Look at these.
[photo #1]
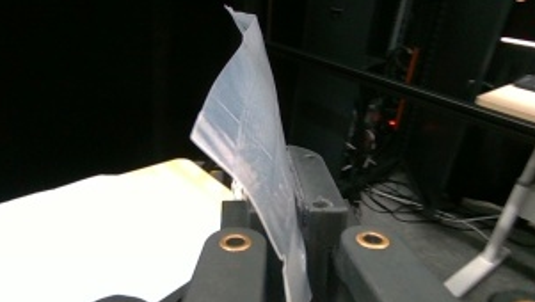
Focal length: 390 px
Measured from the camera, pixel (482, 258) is 1.6 m away.
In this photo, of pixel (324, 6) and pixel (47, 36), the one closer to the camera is pixel (47, 36).
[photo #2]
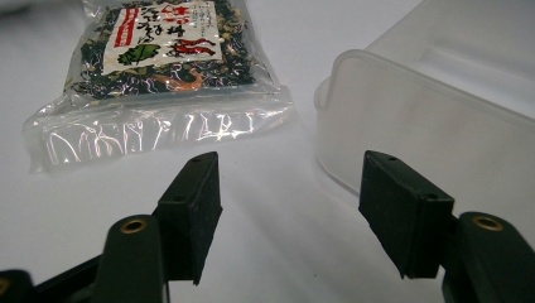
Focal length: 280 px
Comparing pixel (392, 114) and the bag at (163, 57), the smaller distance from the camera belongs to pixel (392, 114).
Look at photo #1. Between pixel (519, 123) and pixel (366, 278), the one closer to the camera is pixel (366, 278).
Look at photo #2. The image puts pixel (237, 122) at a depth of 0.2 m.
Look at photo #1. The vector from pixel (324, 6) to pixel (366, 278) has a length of 1.5 m.
